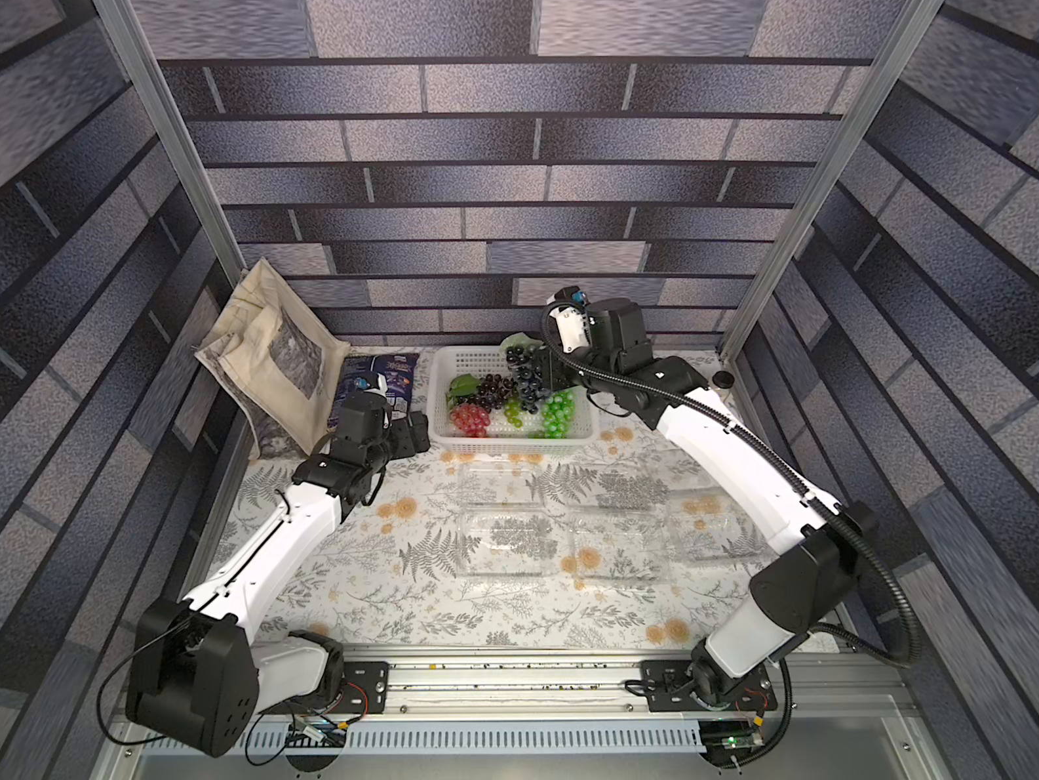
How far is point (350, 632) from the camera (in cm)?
81.2
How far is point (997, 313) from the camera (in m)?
0.614
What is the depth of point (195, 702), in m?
0.403
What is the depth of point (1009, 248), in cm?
60.0
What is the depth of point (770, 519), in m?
0.469
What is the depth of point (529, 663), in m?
0.793
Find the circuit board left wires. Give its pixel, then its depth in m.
(303, 729), 0.721 m
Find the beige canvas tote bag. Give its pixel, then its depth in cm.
(278, 365), 96.0 cm
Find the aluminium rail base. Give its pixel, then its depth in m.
(567, 714), 0.743 m
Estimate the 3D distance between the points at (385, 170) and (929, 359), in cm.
96.1
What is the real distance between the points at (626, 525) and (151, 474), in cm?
86.6
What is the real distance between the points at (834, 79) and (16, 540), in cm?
137.9
